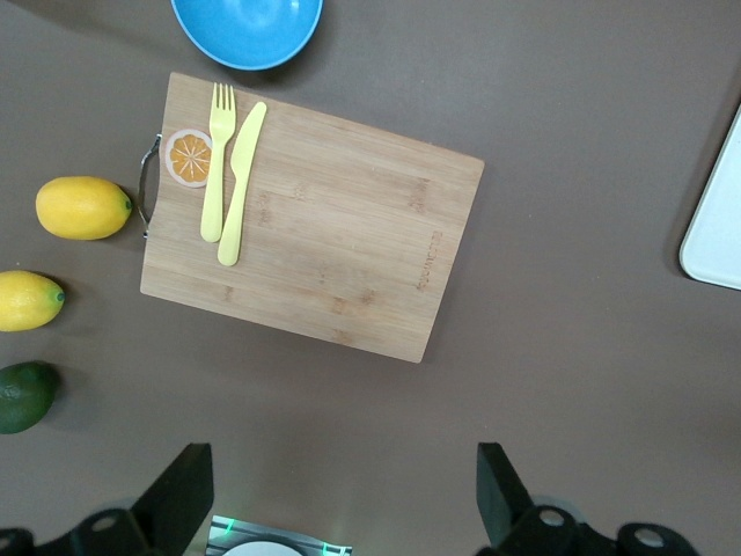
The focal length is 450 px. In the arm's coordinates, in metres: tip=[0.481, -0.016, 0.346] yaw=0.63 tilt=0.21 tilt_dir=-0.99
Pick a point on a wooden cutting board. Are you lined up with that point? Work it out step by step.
Wooden cutting board: at (356, 213)
Going straight down, the gripper lands at: (367, 248)
Offset right in the image ~ -0.012 m
Offset up in the image ~ 0.038 m
Image right, in the arm's axes = (cos(yaw), sin(yaw)) = (cos(0.63), sin(0.63)) = (0.808, 0.589)
Image up, in the arm's axes = (-sin(yaw), cos(yaw)) = (-0.589, 0.808)
Move = offset right * image right + offset up * image up = -0.012 * (0.808, 0.589) + 0.038 * (-0.589, 0.808) = (-0.032, 0.024) m
Target = tip + move = (0.481, -0.016) + (-0.032, 0.024) = (0.449, 0.008) m
Distance to move = sqrt((-0.032)**2 + 0.024**2) = 0.040 m
Lined up (within 0.02 m)? 0.040 >= 0.02, so no
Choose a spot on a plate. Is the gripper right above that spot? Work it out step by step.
Plate: at (243, 34)
Going straight down, the gripper lands at: (367, 248)
Offset right in the image ~ -0.113 m
Offset up in the image ~ 0.213 m
Image right, in the arm's axes = (cos(yaw), sin(yaw)) = (cos(0.63), sin(0.63)) = (0.808, 0.589)
Image up, in the arm's axes = (-sin(yaw), cos(yaw)) = (-0.589, 0.808)
Move = offset right * image right + offset up * image up = -0.113 * (0.808, 0.589) + 0.213 * (-0.589, 0.808) = (-0.217, 0.106) m
Target = tip + move = (0.481, -0.016) + (-0.217, 0.106) = (0.264, 0.090) m
Distance to move = sqrt((-0.217)**2 + 0.106**2) = 0.242 m
Lined up (within 0.02 m)? 0.242 >= 0.02, so no
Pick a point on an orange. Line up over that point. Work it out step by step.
Orange: at (189, 145)
Going straight down, the gripper lands at: (367, 248)
Offset right in the image ~ -0.179 m
Offset up in the image ~ 0.112 m
Image right, in the arm's axes = (cos(yaw), sin(yaw)) = (cos(0.63), sin(0.63)) = (0.808, 0.589)
Image up, in the arm's axes = (-sin(yaw), cos(yaw)) = (-0.589, 0.808)
Move = offset right * image right + offset up * image up = -0.179 * (0.808, 0.589) + 0.112 * (-0.589, 0.808) = (-0.211, -0.015) m
Target = tip + move = (0.481, -0.016) + (-0.211, -0.015) = (0.270, -0.031) m
Distance to move = sqrt((-0.211)**2 + (-0.015)**2) = 0.212 m
Lined up before the move (within 0.02 m)? 0.212 >= 0.02, so no
